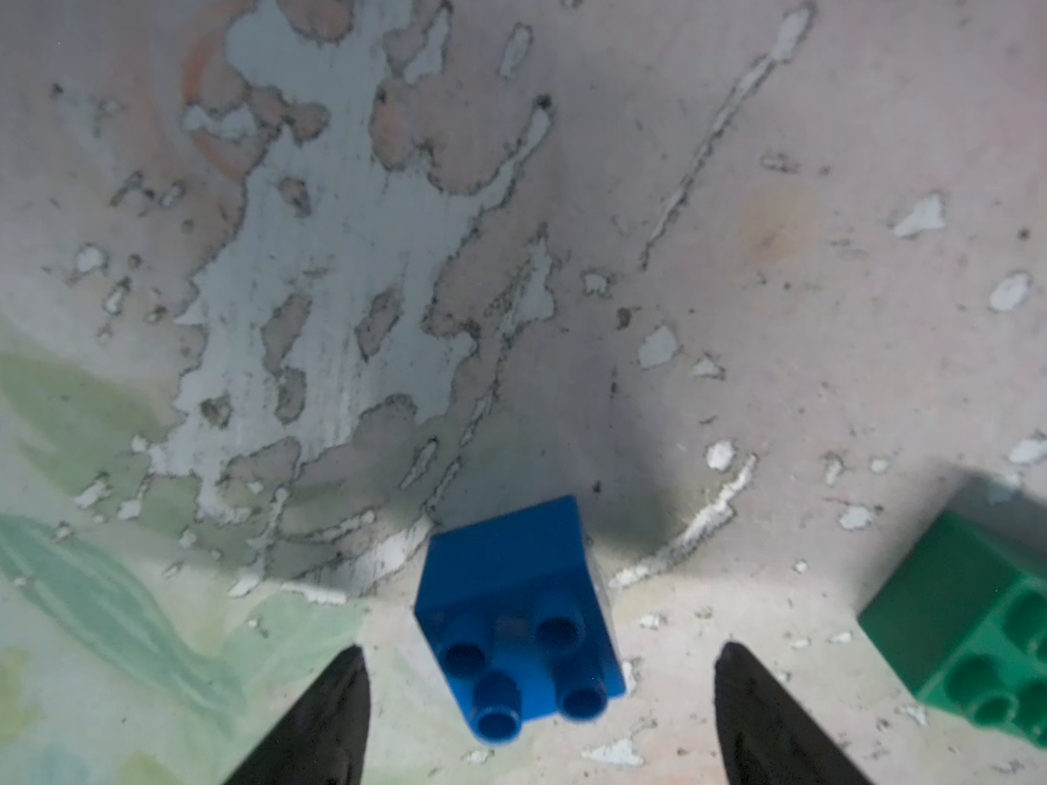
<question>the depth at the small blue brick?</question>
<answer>0.087 m</answer>
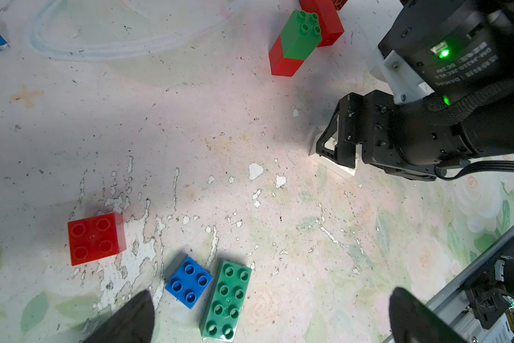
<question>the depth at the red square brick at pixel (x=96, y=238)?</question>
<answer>0.190 m</answer>
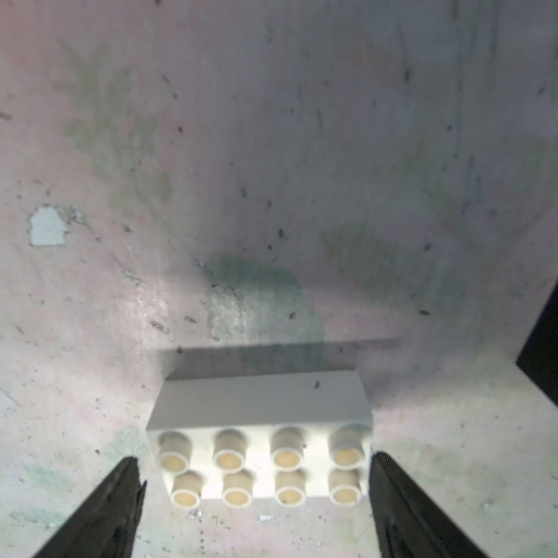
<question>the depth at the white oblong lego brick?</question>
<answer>0.088 m</answer>
